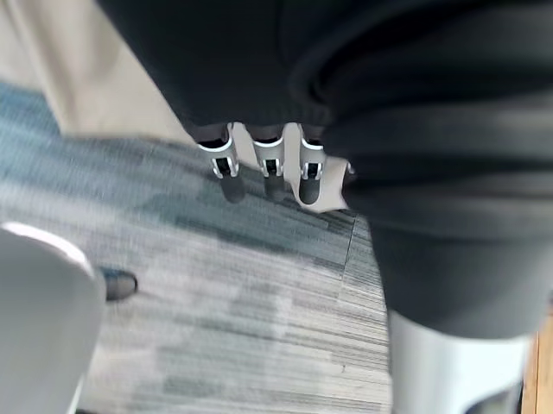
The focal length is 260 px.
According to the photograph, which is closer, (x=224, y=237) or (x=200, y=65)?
(x=200, y=65)

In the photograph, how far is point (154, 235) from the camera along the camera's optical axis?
461mm

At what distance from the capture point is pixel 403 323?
0.06m

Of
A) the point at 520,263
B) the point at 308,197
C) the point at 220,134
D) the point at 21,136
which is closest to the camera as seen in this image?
the point at 520,263

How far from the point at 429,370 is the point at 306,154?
0.11 m

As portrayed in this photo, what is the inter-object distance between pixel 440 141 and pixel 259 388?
59.3cm

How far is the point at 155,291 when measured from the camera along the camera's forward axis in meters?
0.46

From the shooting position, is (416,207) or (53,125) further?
(53,125)

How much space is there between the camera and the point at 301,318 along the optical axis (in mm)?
565

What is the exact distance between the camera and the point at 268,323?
53.3cm

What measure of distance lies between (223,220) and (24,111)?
34.2 cm

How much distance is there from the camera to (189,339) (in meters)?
0.47

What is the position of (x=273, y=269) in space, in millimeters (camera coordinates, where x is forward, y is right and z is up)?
(546, -23, -113)

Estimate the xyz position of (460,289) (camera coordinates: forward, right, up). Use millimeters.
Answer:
(54, 36, -15)

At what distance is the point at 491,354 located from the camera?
0.06m

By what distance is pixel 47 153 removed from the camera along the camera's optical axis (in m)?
0.41

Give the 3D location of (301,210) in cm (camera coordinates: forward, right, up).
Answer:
(58.3, 3.7, 1.2)

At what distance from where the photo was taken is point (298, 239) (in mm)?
576

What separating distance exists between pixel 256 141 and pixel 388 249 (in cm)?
10.9

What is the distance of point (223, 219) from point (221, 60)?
1.506 ft

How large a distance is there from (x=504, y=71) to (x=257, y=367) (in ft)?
1.91

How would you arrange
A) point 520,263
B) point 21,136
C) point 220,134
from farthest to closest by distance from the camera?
point 21,136, point 220,134, point 520,263

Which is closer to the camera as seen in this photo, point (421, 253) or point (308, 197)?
point (421, 253)
